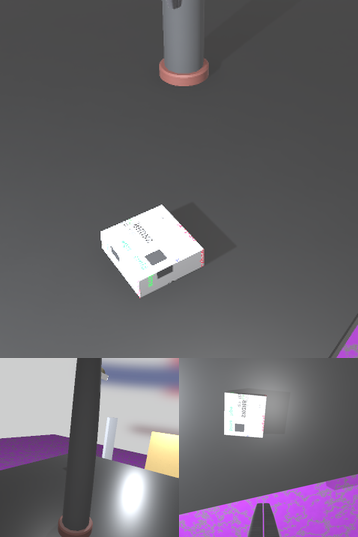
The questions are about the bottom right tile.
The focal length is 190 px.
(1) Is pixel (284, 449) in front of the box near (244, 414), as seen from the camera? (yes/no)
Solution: No.
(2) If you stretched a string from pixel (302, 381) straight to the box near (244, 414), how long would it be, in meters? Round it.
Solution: 0.15 m.
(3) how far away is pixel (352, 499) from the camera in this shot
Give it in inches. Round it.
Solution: 62 in.
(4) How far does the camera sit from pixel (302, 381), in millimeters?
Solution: 422 mm.
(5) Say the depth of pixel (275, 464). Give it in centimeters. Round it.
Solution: 50 cm.
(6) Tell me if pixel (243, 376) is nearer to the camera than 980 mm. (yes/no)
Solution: Yes.
